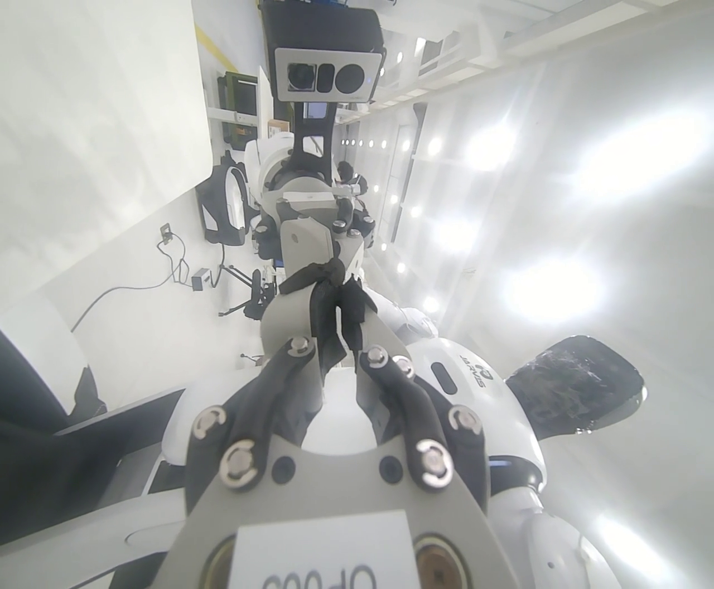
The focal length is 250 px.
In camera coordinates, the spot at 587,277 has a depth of three hundred forty-seven centimetres.
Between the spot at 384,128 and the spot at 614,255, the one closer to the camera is the spot at 614,255.
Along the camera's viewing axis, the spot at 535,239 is four hundred centimetres out.
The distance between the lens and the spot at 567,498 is three hundred thirty-three centimetres.
